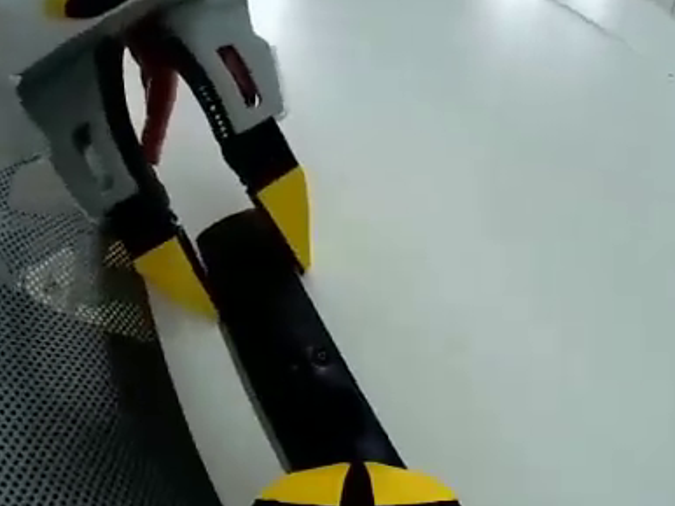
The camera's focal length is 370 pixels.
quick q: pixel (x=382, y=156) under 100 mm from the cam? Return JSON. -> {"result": false}
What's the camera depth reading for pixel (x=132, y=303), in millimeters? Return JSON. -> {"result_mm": 171}
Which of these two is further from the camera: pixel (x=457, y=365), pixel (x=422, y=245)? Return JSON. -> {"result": "pixel (x=422, y=245)"}
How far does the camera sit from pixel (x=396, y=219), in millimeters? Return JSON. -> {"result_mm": 187}
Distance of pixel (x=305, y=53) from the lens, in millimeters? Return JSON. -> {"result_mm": 286}
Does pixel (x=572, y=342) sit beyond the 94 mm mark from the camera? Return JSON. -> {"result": true}
